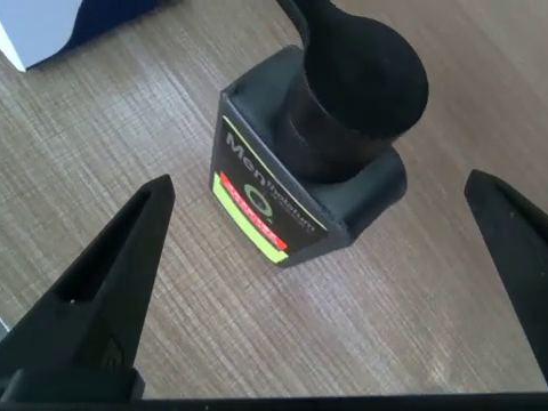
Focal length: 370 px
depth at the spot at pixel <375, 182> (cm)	12
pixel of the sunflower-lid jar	no sunflower-lid jar visible
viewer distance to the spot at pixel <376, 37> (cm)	9
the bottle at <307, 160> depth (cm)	10
